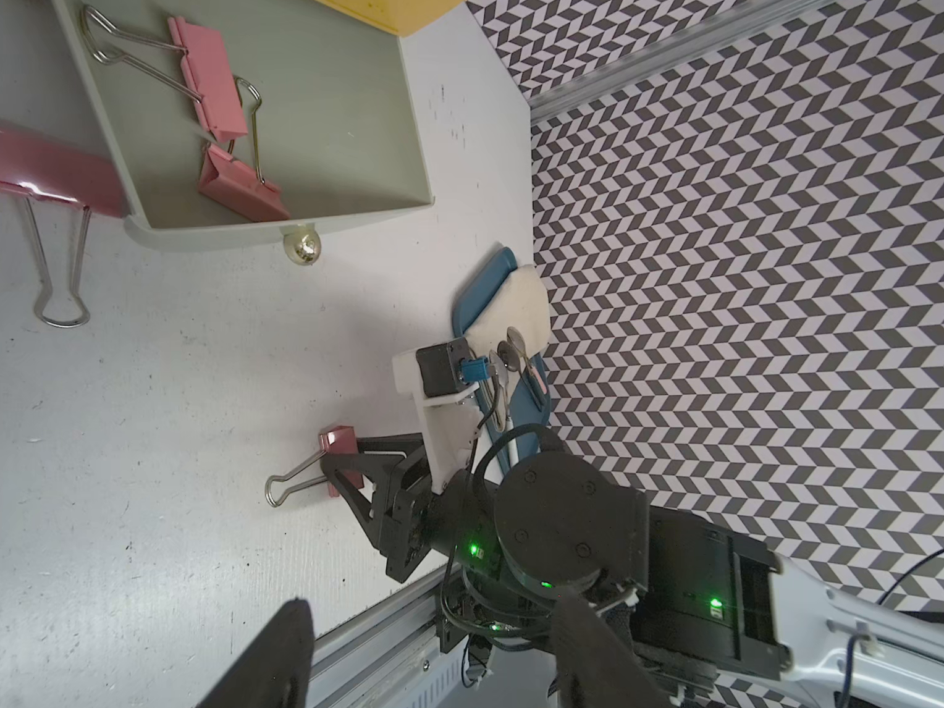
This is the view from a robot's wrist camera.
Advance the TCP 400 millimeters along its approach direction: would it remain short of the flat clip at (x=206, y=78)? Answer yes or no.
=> no
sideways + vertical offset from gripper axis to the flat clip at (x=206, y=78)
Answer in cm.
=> 11.7 centimeters to the left and 12.2 centimeters up
